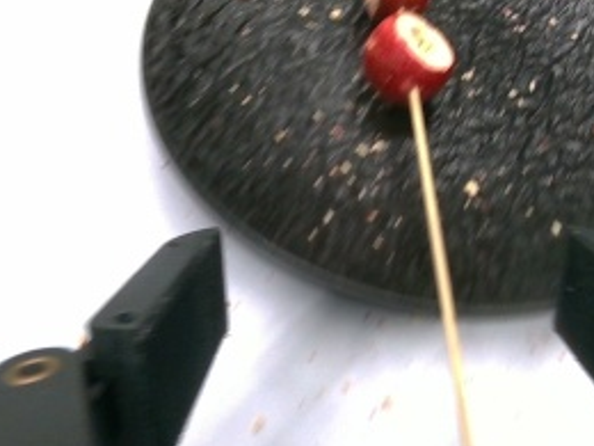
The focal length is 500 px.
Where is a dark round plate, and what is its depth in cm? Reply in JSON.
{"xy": [574, 110], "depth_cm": 18.6}
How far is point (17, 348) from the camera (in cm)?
14.1
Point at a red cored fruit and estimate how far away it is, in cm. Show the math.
Pixel: (410, 56)
Edges: (375, 28), (437, 90)
Size in the image = √((437 - 375)² + (90 - 28)²) = 88 px
Real size ≈ 3.1 cm
Depth = focal length × real size / size in the image = 500 × 3.1 / 88 = 17.6 cm
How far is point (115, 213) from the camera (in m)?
0.163
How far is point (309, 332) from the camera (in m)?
0.150
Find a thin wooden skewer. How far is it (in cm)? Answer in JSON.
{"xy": [432, 225], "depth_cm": 15.2}
